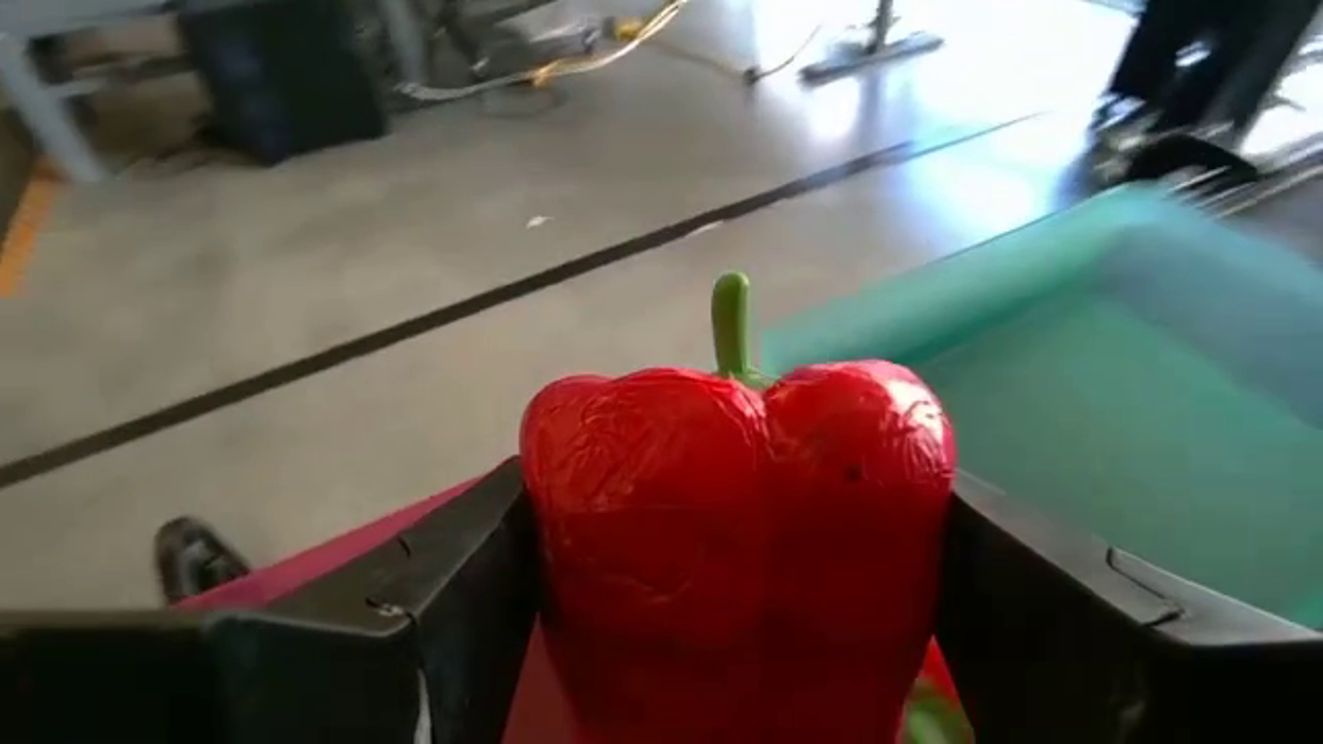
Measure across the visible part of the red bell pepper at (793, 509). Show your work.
Real size ~ 5.5 cm
Edge pixels: (536, 509), (945, 509)
Apparent size = 945 - 536 = 409 px
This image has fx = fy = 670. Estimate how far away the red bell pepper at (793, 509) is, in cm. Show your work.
Distance = focal length * real size / apparent size = 670 * 5.5 / 409 = 9.0 cm
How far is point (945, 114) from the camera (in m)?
2.276
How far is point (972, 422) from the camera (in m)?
0.317
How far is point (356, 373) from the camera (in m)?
1.555
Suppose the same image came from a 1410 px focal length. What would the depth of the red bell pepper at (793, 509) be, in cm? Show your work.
Distance = focal length * real size / apparent size = 1410 * 5.5 / 409 = 19.0 cm
